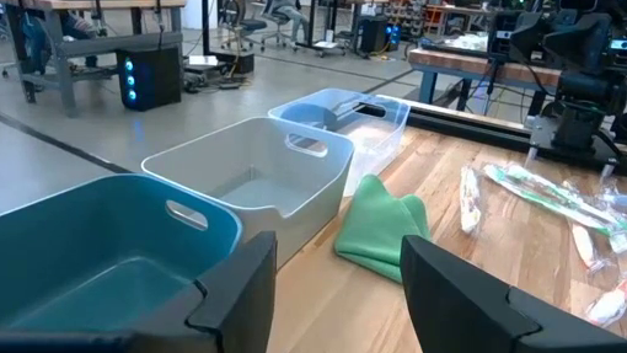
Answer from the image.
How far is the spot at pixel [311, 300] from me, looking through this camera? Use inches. About 12.8 inches.
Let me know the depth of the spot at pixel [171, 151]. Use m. About 0.376 metres.
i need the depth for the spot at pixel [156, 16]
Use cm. About 363.0 centimetres.
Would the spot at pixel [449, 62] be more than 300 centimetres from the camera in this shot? No.
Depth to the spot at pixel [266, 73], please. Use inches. About 200.4 inches.
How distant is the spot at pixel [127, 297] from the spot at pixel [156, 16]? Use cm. About 388.4 centimetres.
